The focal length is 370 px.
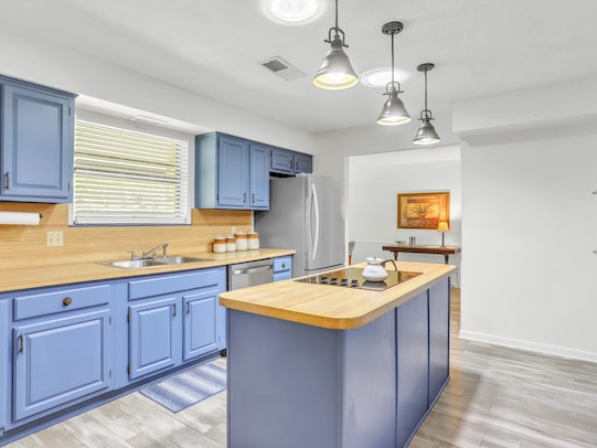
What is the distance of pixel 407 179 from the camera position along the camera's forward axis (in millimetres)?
7486

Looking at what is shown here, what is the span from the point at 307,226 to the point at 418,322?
2169mm

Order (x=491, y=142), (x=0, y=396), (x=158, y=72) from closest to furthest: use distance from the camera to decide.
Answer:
(x=0, y=396)
(x=158, y=72)
(x=491, y=142)

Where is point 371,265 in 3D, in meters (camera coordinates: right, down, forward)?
(0.44, 0.25, 2.26)

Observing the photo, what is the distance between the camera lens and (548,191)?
349cm

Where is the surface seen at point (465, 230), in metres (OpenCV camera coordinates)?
(1.72, 0.06, 3.90)

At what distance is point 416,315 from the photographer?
7.12ft

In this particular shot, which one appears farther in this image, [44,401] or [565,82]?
[565,82]

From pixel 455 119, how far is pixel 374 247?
4.46 metres

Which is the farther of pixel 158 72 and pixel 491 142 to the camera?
pixel 491 142

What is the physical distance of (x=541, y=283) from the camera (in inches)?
140

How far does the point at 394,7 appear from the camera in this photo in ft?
6.75

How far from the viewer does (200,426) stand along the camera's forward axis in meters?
2.18

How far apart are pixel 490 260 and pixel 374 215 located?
4171 millimetres

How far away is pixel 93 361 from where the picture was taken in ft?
7.57

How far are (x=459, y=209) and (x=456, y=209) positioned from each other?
2.5 inches

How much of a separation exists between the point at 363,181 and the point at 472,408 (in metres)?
5.98

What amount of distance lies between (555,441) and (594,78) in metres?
2.75

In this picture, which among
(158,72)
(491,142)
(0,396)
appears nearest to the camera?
(0,396)

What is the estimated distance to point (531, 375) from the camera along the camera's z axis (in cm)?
300

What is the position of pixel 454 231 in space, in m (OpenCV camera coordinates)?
(2.88, 0.13, 6.99)

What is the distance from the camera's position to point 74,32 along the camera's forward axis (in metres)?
2.28

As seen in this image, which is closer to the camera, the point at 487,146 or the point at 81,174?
the point at 81,174
